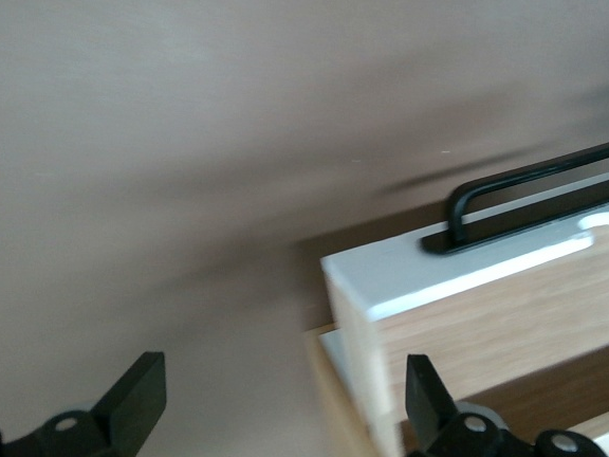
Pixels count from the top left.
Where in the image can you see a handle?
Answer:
(541, 172)
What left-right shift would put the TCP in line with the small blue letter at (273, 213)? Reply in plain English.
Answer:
I don't see the small blue letter anywhere in the frame.
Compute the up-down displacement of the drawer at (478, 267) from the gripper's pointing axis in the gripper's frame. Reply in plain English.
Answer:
The gripper's vertical error to the drawer at (478, 267), expressed in its own frame, is 21 millimeters up.
